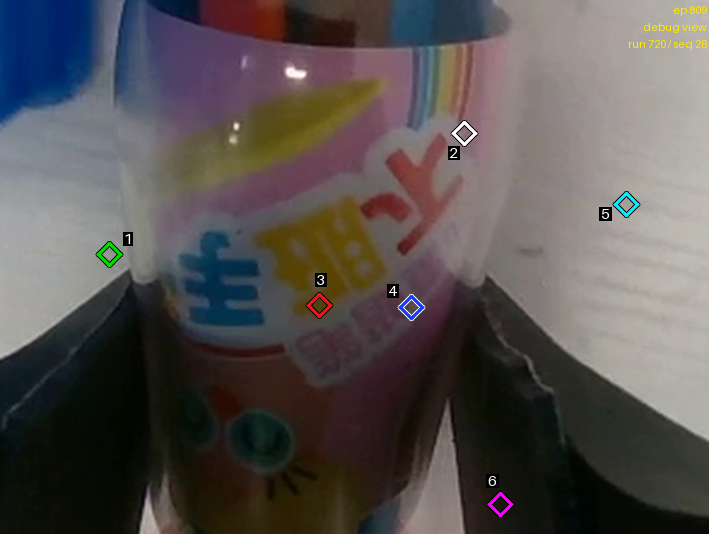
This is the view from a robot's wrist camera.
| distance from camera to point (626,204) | 143 millimetres |
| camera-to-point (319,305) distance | 110 millimetres |
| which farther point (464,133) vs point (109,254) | Point (109,254) |
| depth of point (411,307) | 115 millimetres |
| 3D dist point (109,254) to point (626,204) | 81 millimetres |
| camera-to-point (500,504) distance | 104 millimetres |
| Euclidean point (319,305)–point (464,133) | 26 millimetres |
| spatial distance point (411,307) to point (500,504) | 25 millimetres |
